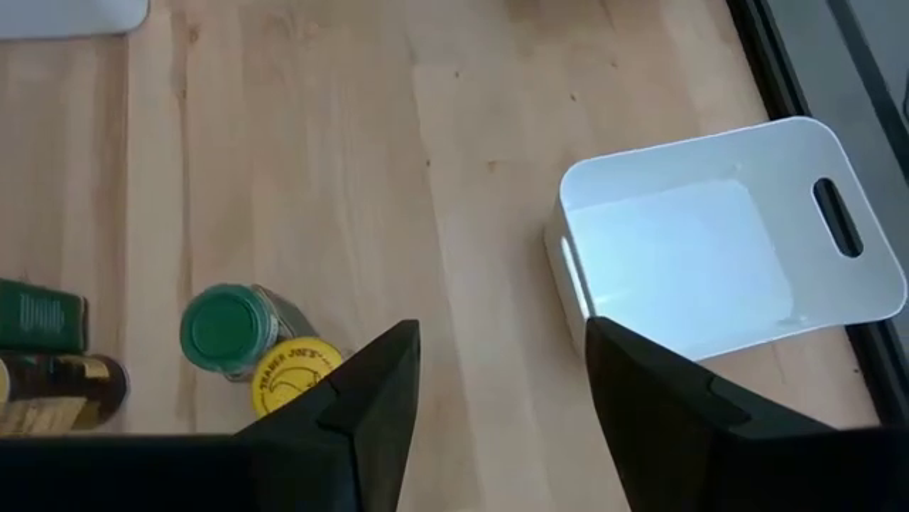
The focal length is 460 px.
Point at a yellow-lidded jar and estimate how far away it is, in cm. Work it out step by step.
Position in the image: (301, 360)
Opposite edges: (251, 394), (327, 343)
Apparent span = sqrt((327 - 251)**2 + (394 - 343)**2) = 92 px
True span ~ 4.3 cm
Depth = focal length * true span / apparent span = 460 * 4.3 / 92 = 21.5 cm
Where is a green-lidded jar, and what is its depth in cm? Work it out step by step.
Position in the image: (242, 319)
Opposite edges: (213, 287), (259, 357)
Apparent span = sqrt((259 - 213)**2 + (357 - 287)**2) = 84 px
True span ~ 4.4 cm
Depth = focal length * true span / apparent span = 460 * 4.4 / 84 = 24.1 cm
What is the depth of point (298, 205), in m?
0.359
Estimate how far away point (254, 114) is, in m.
0.377
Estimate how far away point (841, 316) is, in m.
0.298
